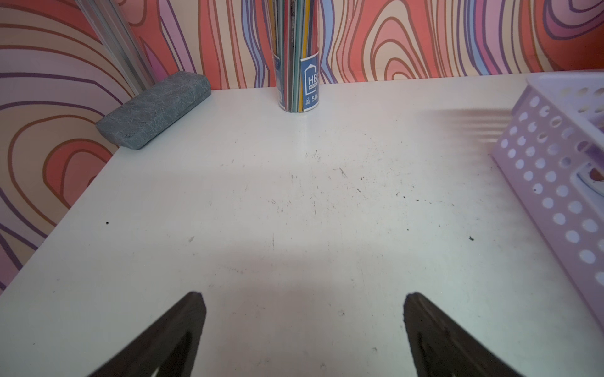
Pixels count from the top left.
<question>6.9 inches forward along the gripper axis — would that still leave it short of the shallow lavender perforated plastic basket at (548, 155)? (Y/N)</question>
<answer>N.</answer>
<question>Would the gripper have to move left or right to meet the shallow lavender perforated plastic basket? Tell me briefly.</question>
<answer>Looks like right.</answer>
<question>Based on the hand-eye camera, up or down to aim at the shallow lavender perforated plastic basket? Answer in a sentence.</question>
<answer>It has to go up to point at the shallow lavender perforated plastic basket.</answer>
